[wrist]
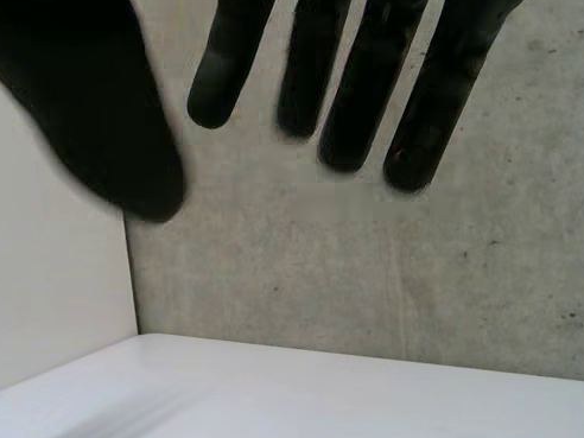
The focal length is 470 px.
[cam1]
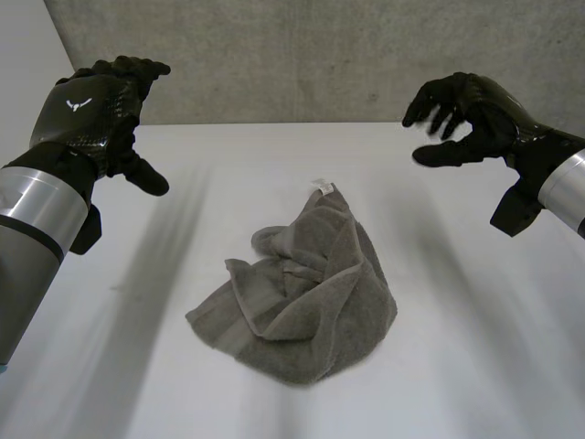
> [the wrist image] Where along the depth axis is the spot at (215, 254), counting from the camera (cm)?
86.4 centimeters.
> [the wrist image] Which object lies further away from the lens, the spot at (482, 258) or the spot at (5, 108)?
The spot at (5, 108).
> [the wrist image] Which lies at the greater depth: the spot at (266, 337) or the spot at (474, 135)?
The spot at (266, 337).
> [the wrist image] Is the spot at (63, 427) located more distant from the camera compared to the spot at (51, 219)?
Nope.
